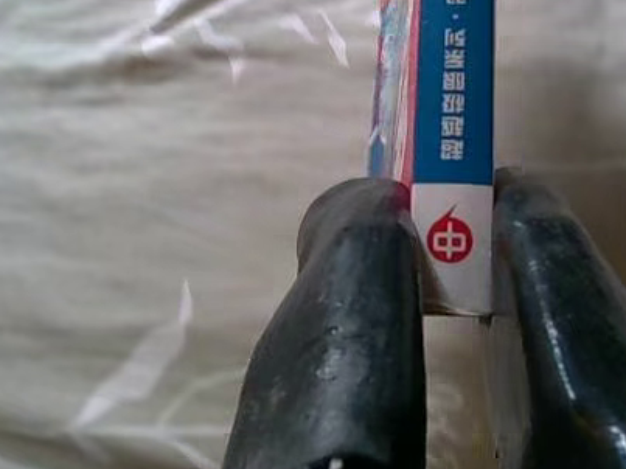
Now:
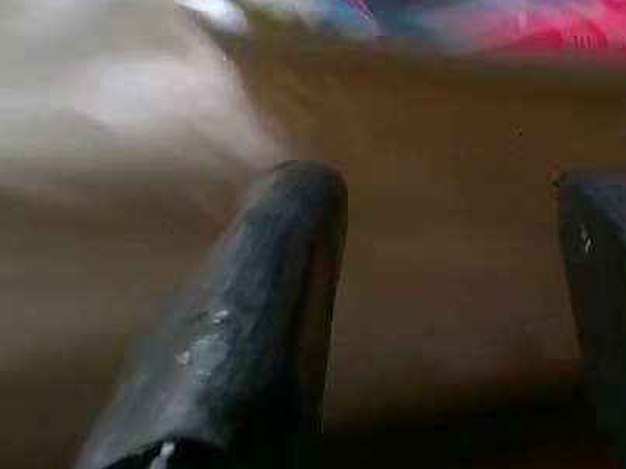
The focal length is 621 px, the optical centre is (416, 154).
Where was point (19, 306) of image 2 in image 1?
out of view
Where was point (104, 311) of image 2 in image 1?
out of view
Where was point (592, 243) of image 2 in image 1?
on the gripper
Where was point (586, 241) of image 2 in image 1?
on the gripper
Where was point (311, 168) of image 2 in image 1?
on the gripper
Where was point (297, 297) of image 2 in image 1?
on the gripper
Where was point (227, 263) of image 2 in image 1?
on the gripper
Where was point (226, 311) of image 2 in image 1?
on the gripper
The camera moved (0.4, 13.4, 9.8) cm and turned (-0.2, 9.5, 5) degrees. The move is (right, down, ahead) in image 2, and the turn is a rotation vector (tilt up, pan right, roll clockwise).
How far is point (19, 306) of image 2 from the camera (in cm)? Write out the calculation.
Same point in image 1: out of view, so can't triangulate
Depth ≈ 14.2 cm
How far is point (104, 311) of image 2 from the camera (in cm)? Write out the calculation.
Same point in image 1: out of view, so can't triangulate
Depth ≈ 14.4 cm
